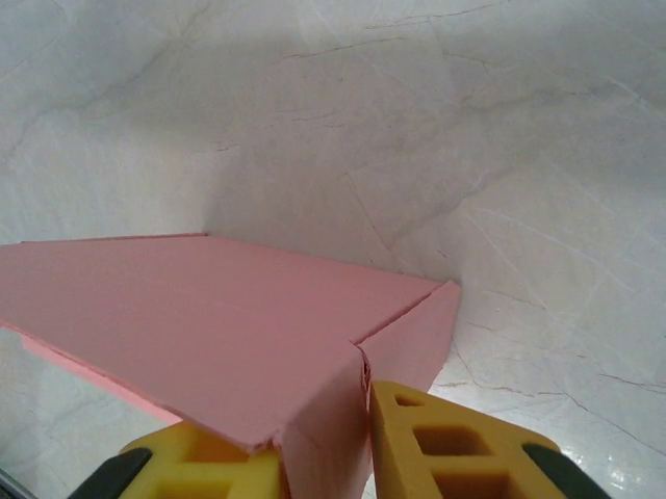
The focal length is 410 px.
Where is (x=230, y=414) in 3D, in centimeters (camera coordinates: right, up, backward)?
(-1.6, -2.7, -6.6)

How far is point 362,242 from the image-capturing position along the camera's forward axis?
202 millimetres

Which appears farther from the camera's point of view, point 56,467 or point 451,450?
point 56,467

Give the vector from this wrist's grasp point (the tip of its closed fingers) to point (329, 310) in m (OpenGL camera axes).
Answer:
(-0.001, 0.018, -0.024)

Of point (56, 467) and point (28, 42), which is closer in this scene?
point (28, 42)

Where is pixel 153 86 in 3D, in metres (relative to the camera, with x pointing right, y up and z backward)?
(-0.110, 0.104, -0.256)

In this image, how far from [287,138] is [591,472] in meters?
0.20

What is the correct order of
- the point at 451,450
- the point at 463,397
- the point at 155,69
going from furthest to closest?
the point at 155,69 > the point at 463,397 > the point at 451,450

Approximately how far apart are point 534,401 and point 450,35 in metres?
0.16

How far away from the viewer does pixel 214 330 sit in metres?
0.10

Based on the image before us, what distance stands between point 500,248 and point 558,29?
88 mm

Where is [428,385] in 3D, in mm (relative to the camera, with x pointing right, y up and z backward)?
(40, -54, -162)

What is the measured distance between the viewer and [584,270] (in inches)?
6.30

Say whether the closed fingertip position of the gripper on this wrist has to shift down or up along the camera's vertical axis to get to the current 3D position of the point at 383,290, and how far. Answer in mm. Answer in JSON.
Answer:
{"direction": "up", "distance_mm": 21}

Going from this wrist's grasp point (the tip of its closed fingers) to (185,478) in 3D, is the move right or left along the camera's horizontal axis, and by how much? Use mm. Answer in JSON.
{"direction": "left", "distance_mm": 22}

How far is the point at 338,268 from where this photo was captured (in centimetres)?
18.7

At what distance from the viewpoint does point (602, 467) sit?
0.16 m

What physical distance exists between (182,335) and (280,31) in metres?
0.18

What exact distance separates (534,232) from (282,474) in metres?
0.14

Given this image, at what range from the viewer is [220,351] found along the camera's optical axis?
8.5 cm

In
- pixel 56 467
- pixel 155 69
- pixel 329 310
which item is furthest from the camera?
pixel 56 467

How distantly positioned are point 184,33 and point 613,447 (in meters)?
0.30

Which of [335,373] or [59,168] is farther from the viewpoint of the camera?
[59,168]

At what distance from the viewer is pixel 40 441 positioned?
36.6 cm

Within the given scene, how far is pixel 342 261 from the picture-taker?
0.21 metres

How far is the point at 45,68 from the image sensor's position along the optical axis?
0.30m

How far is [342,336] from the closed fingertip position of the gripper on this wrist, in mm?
15
